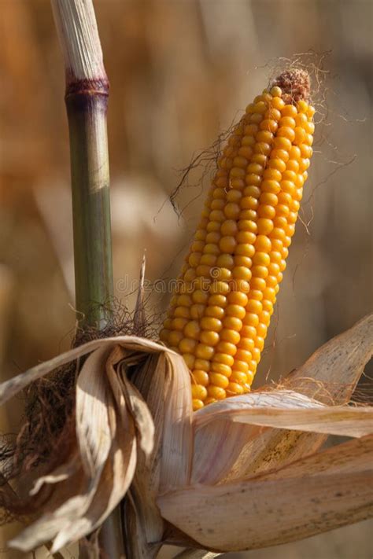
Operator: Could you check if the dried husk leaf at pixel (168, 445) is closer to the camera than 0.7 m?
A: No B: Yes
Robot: B: Yes
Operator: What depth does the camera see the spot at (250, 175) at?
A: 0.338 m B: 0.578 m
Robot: B: 0.578 m
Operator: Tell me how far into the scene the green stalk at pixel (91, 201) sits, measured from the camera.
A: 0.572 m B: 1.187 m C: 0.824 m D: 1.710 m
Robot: A: 0.572 m
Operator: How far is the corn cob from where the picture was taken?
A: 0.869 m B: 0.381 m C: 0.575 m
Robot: C: 0.575 m
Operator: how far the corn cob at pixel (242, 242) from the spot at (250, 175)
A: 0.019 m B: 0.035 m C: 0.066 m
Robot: B: 0.035 m
